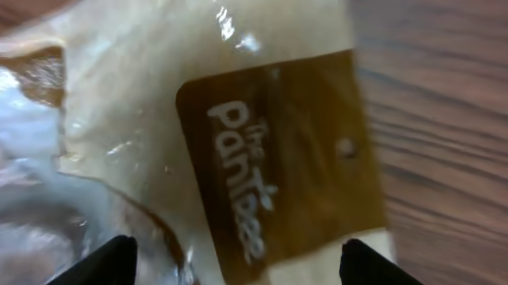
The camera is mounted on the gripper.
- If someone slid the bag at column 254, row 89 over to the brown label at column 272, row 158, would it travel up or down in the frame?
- down
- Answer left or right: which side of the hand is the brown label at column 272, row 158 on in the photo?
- right
